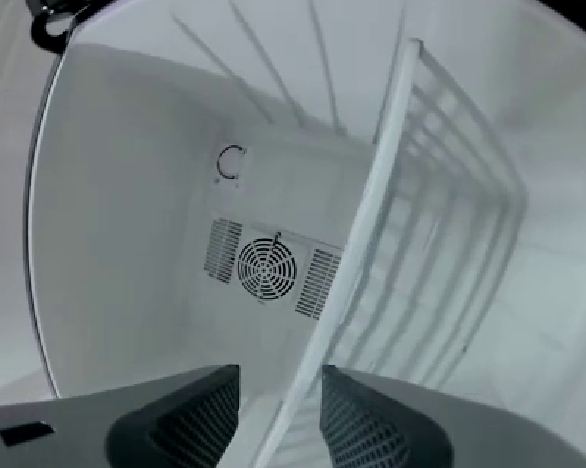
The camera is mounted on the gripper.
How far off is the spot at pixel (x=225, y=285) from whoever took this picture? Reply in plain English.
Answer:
Maybe 29.2cm.
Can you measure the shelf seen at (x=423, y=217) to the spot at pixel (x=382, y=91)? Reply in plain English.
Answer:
Best guess: 14.8cm.
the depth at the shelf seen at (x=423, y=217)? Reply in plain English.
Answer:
Around 22.9cm.
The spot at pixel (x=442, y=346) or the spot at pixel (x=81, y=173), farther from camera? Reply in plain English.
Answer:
The spot at pixel (x=442, y=346) is the farther one.
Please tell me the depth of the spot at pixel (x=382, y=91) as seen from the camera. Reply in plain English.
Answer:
Estimated at 13.4cm.
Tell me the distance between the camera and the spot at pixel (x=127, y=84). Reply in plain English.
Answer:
14.9cm or so.
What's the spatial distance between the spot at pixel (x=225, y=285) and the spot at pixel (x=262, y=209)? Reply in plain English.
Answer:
It comes to 11.8cm.
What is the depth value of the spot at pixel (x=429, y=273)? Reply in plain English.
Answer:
Looks like 23.1cm.
